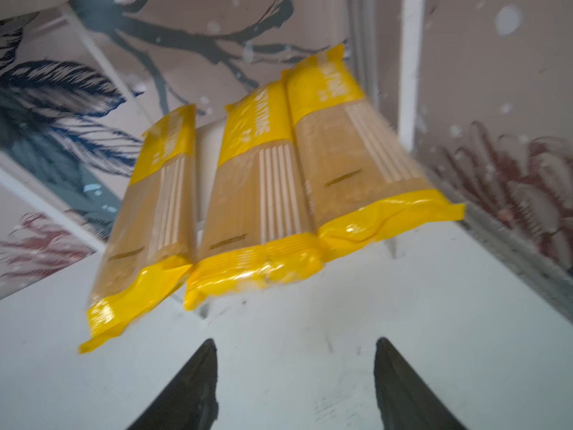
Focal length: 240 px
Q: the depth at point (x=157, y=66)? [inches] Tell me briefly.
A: It's about 16.5 inches away.
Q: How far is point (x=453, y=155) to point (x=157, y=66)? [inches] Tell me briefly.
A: It's about 20.1 inches.
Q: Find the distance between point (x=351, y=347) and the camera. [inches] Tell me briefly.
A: That's 10.6 inches.
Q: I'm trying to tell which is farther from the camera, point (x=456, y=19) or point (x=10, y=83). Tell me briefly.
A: Point (x=10, y=83) is more distant.
